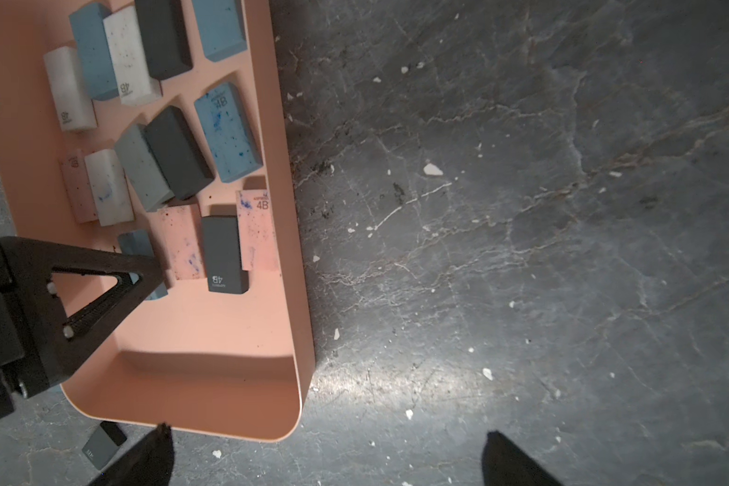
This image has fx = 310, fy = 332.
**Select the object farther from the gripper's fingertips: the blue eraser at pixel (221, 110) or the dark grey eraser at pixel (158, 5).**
The dark grey eraser.

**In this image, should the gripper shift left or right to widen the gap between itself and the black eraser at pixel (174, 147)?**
Right.

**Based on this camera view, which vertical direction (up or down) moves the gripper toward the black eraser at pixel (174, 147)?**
Up.

